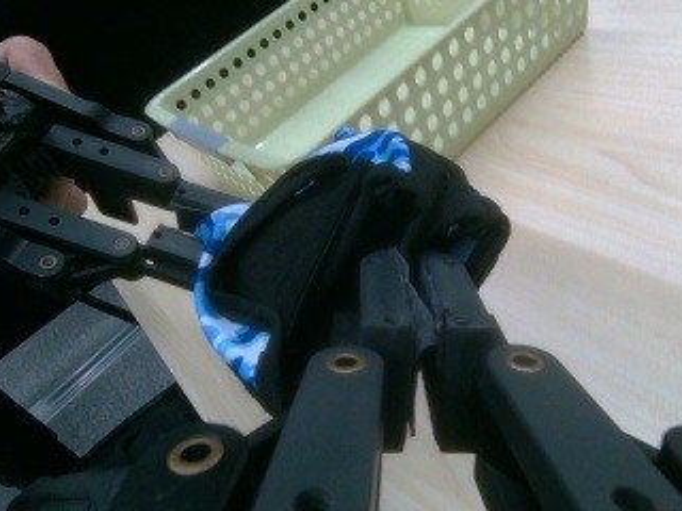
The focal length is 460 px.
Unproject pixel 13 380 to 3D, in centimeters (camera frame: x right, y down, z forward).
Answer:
(-97.8, 37.4, 142.9)

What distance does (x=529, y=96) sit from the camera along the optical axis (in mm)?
320

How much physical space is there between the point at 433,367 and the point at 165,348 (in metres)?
0.258

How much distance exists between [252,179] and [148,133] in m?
0.115

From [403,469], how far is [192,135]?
22.6 centimetres

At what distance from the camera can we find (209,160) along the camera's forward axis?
1.256 feet

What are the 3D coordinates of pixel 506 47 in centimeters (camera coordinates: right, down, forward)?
(10.6, -13.4, 29.2)

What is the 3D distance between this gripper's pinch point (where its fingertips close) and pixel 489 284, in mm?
135

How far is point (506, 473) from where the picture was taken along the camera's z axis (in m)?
0.061

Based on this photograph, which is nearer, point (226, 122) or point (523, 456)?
point (523, 456)

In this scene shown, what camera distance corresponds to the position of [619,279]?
205 mm

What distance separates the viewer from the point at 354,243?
9.5cm

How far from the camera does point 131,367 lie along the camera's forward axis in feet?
4.140

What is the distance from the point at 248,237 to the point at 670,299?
182mm

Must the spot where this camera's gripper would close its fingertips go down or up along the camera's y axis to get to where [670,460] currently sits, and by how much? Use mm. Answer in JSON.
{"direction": "down", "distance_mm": 17}

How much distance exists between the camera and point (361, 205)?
0.313ft

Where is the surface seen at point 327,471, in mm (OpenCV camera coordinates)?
(-1, 23, 49)

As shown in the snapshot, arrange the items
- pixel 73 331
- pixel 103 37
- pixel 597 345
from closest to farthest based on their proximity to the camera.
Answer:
pixel 597 345, pixel 103 37, pixel 73 331

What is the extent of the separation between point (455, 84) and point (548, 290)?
0.136m

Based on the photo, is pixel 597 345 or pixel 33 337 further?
pixel 33 337

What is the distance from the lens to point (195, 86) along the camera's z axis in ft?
1.245

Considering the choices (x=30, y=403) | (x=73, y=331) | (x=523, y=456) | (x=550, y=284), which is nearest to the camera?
(x=523, y=456)

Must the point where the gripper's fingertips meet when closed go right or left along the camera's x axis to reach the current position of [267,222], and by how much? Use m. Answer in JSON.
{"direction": "left", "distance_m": 0.032}

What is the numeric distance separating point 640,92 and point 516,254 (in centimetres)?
14.6

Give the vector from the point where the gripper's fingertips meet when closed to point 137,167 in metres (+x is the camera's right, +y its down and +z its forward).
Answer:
(-0.092, -0.041, 0.070)

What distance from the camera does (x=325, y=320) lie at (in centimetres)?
9.6

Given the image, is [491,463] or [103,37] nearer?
[491,463]
